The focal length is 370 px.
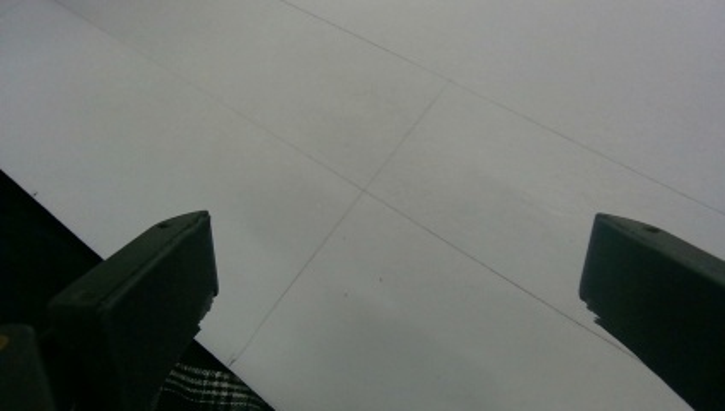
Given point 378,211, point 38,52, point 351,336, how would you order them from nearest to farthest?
point 351,336 < point 378,211 < point 38,52

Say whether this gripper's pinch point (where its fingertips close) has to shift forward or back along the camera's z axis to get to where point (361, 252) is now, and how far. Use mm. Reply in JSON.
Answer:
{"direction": "forward", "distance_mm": 79}

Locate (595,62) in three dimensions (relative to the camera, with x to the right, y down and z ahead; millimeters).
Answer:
(150, -91, 236)

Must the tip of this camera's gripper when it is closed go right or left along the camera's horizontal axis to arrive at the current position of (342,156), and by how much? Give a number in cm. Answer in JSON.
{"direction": "left", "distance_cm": 2.0}

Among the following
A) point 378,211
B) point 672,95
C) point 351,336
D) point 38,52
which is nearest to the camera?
point 351,336

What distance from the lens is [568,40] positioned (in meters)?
0.245

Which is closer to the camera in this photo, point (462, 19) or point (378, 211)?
point (378, 211)

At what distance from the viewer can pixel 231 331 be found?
17.8 centimetres

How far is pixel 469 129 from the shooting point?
0.219m

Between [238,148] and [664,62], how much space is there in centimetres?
27.1

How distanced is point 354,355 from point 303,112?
14.3 centimetres

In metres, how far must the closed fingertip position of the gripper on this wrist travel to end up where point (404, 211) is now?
0.089

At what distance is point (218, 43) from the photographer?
255 millimetres

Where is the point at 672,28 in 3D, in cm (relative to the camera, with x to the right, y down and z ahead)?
(20.6, -11.7, 24.5)

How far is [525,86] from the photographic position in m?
0.230

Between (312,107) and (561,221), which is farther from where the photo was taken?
(312,107)

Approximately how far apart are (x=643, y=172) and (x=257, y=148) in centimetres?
21.8

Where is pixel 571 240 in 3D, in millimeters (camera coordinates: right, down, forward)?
(108, 18, 190)

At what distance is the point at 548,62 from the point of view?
23.8cm

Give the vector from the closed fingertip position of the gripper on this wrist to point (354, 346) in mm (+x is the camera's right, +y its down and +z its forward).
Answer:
(-12, 60, 61)

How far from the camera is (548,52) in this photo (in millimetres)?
241

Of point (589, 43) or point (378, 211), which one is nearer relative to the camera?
point (378, 211)

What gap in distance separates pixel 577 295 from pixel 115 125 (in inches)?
10.95

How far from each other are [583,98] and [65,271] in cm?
30.7

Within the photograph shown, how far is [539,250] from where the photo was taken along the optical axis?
18.8 cm

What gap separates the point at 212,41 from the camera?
0.255 metres

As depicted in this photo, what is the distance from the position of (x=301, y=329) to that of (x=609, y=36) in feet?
0.874
